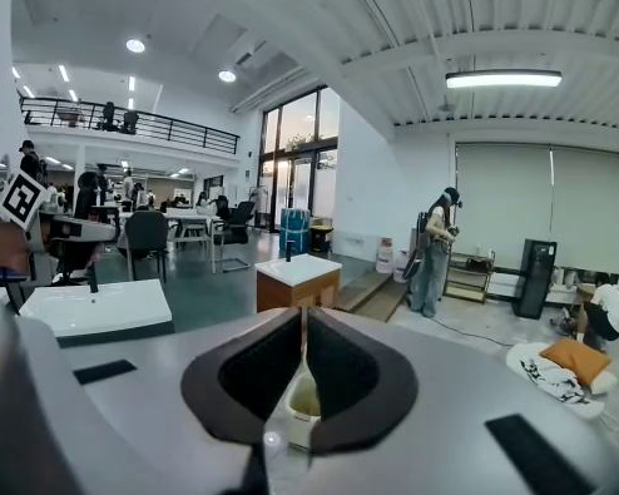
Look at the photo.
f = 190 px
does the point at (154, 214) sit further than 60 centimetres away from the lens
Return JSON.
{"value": true}
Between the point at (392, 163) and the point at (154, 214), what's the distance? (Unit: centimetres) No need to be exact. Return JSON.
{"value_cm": 374}
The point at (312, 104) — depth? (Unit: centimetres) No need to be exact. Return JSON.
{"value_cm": 455}
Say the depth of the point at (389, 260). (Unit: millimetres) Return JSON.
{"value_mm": 3089}
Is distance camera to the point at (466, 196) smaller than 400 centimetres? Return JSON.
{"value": true}
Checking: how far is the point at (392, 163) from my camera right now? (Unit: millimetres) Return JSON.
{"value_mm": 3176}
